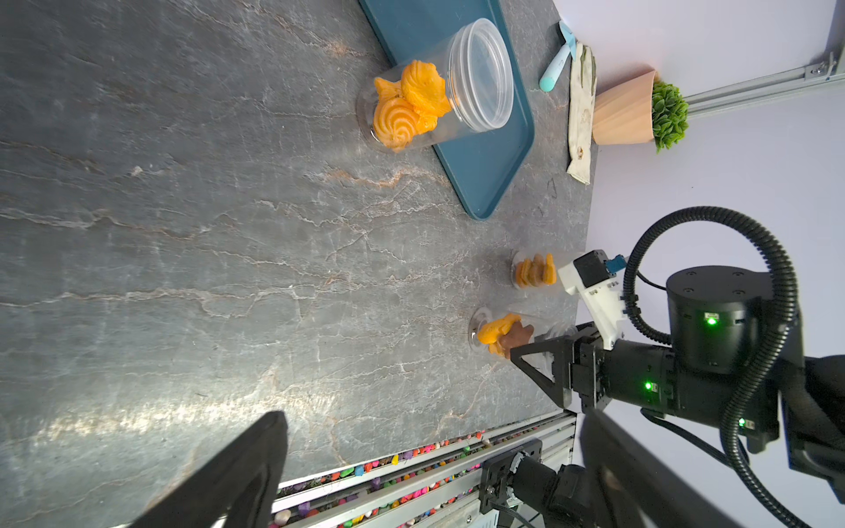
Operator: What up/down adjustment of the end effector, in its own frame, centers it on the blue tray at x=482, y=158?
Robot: The vertical component of the blue tray's offset from the gripper axis, in the wrist image, is 2.3 cm up.
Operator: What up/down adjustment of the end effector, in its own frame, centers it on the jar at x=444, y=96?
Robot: The vertical component of the jar at x=444, y=96's offset from the gripper axis, in the wrist image, is 9.0 cm up.
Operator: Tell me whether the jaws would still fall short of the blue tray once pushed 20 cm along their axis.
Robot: Yes.
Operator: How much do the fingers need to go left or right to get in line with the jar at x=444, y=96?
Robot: I need to move sideways to line up with the jar at x=444, y=96, and the move is 1.3 cm to the right.
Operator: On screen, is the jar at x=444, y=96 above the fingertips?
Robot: Yes.
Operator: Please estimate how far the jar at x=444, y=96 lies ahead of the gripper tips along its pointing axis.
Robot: Looking down the gripper's axis, the fingertips are behind the jar at x=444, y=96 by 18.0 cm.
